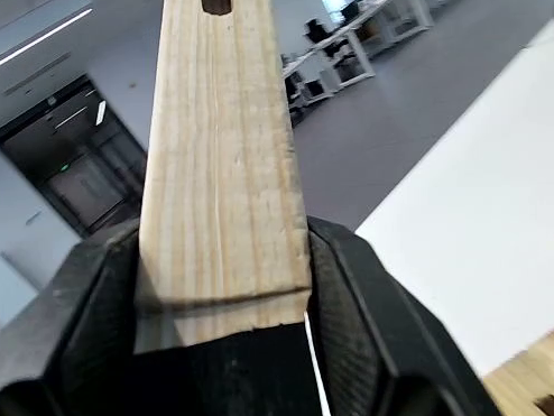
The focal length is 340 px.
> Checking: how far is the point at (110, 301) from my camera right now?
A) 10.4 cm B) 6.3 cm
B
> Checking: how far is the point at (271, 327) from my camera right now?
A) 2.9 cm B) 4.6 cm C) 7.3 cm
C
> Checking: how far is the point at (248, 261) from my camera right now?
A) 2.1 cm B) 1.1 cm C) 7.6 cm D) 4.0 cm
C
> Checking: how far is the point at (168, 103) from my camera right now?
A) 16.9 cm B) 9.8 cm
B
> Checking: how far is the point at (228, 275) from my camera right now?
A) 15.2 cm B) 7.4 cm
B
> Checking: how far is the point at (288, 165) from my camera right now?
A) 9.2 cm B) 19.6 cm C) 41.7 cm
A
